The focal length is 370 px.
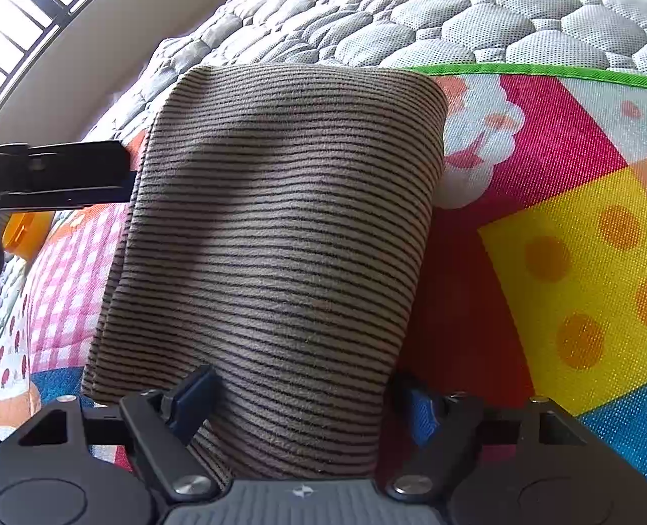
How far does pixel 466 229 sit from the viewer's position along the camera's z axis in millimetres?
178

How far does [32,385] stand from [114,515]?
33.9 cm

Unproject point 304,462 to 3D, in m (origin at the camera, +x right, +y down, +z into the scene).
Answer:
(-0.005, 0.063, 0.106)

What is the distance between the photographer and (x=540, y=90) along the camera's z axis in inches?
7.42

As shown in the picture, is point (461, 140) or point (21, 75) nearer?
point (461, 140)

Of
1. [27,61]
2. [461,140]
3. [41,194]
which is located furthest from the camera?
[27,61]

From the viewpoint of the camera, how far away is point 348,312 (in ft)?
0.40

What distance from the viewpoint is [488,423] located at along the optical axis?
3.11 inches

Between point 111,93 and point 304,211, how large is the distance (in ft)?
5.12

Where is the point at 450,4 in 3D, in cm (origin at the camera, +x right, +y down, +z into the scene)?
(12.3, -24.4, 27.7)

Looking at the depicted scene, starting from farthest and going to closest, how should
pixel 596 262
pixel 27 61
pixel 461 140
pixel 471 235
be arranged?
pixel 27 61 → pixel 461 140 → pixel 471 235 → pixel 596 262

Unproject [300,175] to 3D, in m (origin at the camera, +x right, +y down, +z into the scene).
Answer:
(-0.008, -0.032, 0.136)

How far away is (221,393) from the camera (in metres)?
0.12

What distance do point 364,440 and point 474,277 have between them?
9.5 cm

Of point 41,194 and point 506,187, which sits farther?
point 506,187

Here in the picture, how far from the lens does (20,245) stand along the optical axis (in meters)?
0.48

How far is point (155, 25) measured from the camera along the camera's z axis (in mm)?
1228

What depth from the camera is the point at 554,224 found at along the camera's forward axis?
156 mm

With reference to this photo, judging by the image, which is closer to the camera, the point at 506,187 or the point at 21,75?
the point at 506,187

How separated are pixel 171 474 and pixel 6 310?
688 mm

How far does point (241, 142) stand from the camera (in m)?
0.15

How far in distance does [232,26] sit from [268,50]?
8.49 inches

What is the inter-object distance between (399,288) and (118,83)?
1.61 meters
